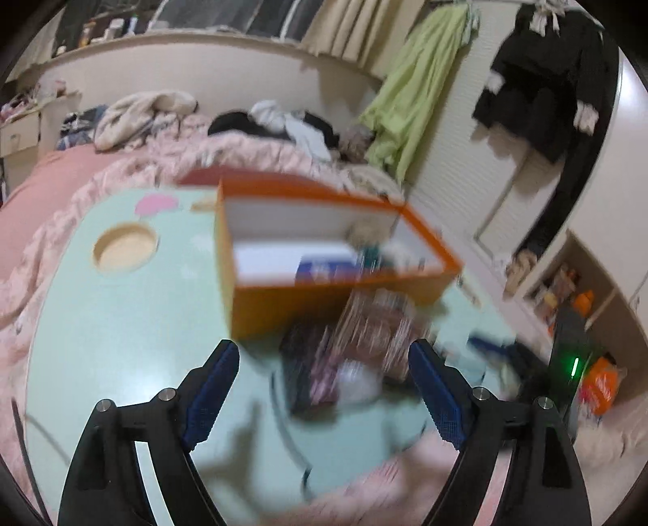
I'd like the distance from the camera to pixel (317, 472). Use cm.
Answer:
12.3 cm
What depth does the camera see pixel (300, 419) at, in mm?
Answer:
149 mm
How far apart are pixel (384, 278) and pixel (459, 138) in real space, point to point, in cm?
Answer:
104.2 cm
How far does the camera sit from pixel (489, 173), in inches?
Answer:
29.8 in
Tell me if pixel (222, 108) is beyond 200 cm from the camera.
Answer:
no
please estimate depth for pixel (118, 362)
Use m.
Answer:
0.125 m
